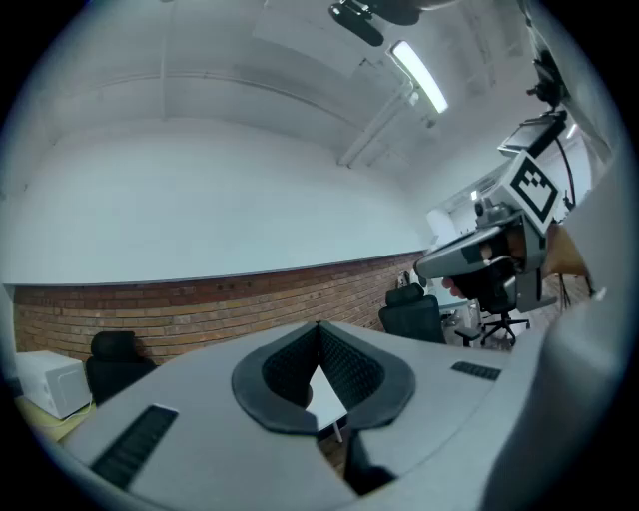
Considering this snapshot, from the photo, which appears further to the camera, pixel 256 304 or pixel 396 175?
pixel 396 175

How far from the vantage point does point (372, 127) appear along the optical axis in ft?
4.812

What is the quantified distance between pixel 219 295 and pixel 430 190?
3.624 metres

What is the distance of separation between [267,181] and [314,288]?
95.3cm

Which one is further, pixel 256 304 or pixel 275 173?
pixel 275 173

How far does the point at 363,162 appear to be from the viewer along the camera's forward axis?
2.342 m

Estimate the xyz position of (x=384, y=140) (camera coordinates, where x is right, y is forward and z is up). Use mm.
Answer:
(1090, 2016, 1829)

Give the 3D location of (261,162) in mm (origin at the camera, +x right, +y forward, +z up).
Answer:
(-507, 1164, 788)

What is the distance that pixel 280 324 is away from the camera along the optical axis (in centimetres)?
92.3

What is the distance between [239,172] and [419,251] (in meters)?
2.751

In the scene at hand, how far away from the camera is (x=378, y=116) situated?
133.1cm

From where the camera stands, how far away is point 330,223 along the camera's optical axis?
4.355ft

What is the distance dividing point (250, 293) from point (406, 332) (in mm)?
1205

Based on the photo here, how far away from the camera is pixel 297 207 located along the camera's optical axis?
1193mm

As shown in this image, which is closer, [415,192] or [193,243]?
[193,243]

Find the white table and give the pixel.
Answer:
(326, 401)

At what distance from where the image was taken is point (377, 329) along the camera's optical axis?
4.325ft

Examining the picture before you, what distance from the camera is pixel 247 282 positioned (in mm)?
919
